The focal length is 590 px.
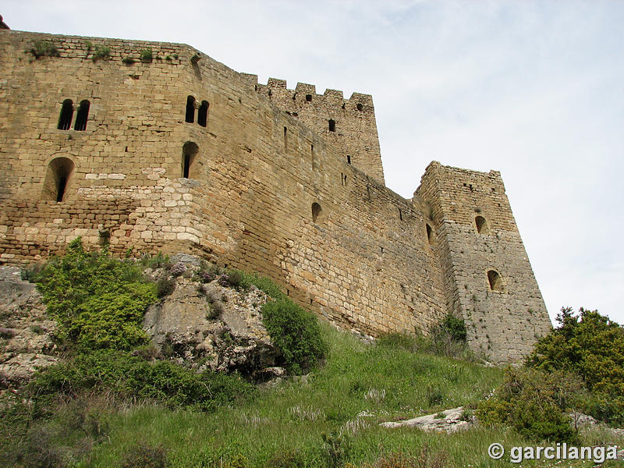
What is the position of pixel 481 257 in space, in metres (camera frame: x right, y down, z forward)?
(5.76, 0.78, 20.17)

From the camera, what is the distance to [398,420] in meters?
8.58

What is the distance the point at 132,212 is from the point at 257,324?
3.76 metres

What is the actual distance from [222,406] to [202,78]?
8.59 meters

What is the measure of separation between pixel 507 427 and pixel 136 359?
5.56 meters

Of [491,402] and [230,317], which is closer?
[491,402]

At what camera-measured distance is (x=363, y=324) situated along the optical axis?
51.9 feet

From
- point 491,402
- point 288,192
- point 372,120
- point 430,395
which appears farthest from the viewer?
point 372,120

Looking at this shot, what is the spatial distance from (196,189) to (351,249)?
5.54 metres

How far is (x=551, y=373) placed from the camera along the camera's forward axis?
411 inches

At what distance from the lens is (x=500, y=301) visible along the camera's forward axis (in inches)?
749

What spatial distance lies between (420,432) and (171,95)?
9.75 m

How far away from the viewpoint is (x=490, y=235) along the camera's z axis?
20.9m

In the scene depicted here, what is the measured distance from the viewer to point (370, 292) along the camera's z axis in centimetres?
1661

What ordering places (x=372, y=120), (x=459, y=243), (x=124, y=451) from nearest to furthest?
(x=124, y=451), (x=459, y=243), (x=372, y=120)

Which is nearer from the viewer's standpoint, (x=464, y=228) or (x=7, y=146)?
(x=7, y=146)

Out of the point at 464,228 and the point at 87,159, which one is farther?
the point at 464,228

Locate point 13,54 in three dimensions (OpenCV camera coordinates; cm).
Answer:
(-698, -421, 1389)

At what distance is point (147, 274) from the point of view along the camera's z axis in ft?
36.4

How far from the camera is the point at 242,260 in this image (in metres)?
13.0

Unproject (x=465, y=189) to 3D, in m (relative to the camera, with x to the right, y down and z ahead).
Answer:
(5.62, -1.64, 21.75)

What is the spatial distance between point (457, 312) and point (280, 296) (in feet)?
27.5

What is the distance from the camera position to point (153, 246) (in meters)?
11.9
